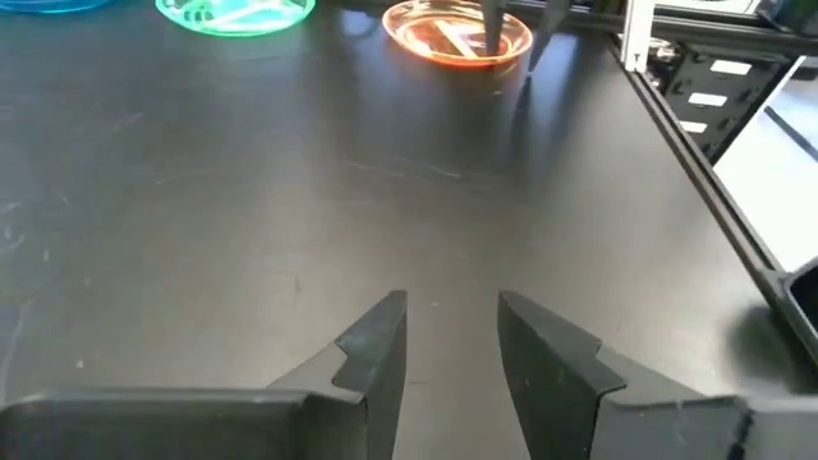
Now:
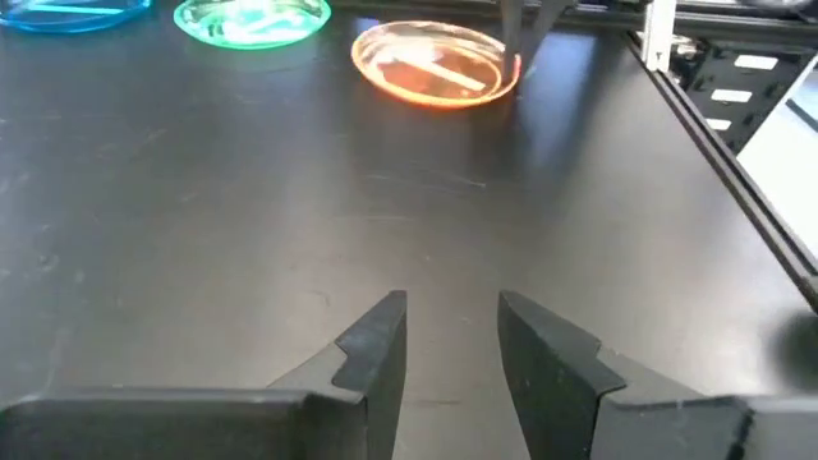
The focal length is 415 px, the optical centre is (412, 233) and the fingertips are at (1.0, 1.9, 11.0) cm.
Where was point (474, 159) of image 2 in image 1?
[457, 151]
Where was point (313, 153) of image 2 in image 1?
[295, 142]
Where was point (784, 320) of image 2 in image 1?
[741, 313]
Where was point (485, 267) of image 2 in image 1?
[468, 260]
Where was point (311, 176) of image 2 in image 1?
[292, 164]
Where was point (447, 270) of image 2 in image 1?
[429, 261]
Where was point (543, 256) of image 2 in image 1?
[523, 249]
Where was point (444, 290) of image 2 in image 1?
[426, 281]
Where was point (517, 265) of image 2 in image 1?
[500, 258]
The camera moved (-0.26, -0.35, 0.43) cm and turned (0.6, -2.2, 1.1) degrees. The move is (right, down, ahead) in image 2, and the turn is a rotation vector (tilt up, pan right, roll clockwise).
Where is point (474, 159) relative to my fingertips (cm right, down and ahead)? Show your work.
In image 1: (457, 151)
Lens distortion: small
With the camera's turn undone = (457, 151) rotated by (-0.6, 2.2, -1.1) degrees = (472, 154)
Disparity in y = 154 - 159 = -5 px, too small to triangulate
Depth: about 30.2 cm
Right of the camera = (x - centre x) * depth / focal length = (474 - 412) * 30.2 / 415 = 4.5 cm
Down from the camera = (y - centre y) * depth / focal length = (159 - 233) * 30.2 / 415 = -5.4 cm
From the fingertips = (right, down, depth) - fingertips = (4.5, -5.4, 30.2) - (1.0, 1.9, 11.0) = (3.5, -7.3, 19.2) cm
Is that point where the fingertips would close? no
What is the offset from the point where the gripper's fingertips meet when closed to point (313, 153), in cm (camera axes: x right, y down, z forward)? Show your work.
In image 1: (295, 142)
Lens distortion: small
With the camera's turn undone = (295, 142) rotated by (-0.6, 2.2, -1.1) degrees = (311, 150)
Disparity in y = 150 - 153 = -3 px, too small to triangulate
Depth: about 29.5 cm
Right of the camera = (x - centre x) * depth / focal length = (313 - 412) * 29.5 / 415 = -7.0 cm
Down from the camera = (y - centre y) * depth / focal length = (153 - 233) * 29.5 / 415 = -5.7 cm
From the fingertips = (right, down, depth) - fingertips = (-7.0, -5.7, 29.5) - (1.0, 1.9, 11.0) = (-8.0, -7.6, 18.5) cm
Is that point where the fingertips would close? no
